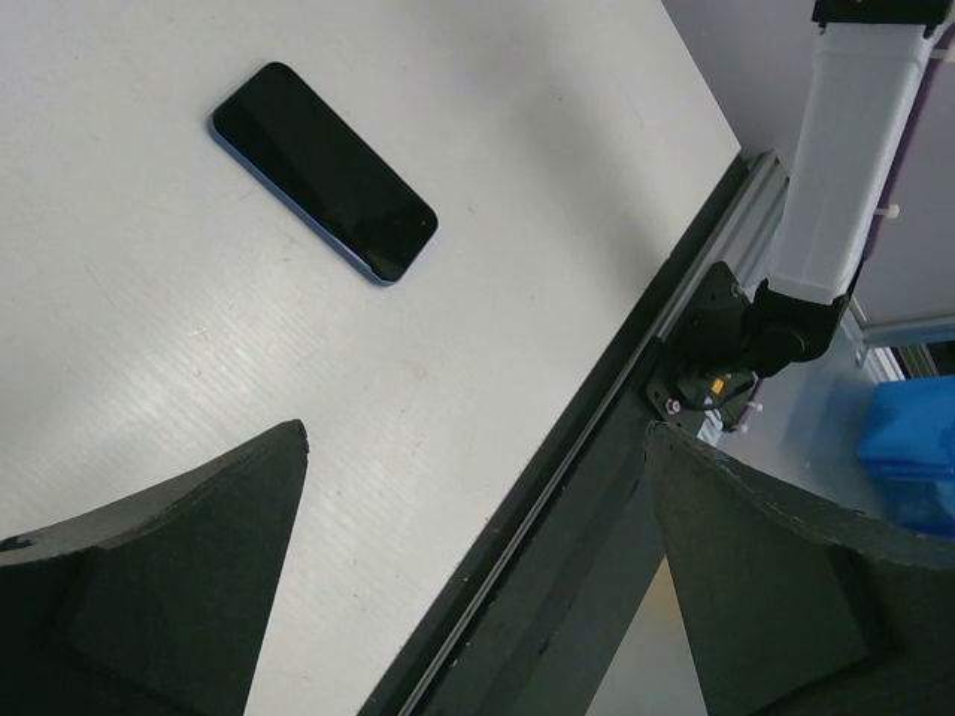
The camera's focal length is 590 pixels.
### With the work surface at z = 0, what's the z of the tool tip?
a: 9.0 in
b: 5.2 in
a: 9.0 in

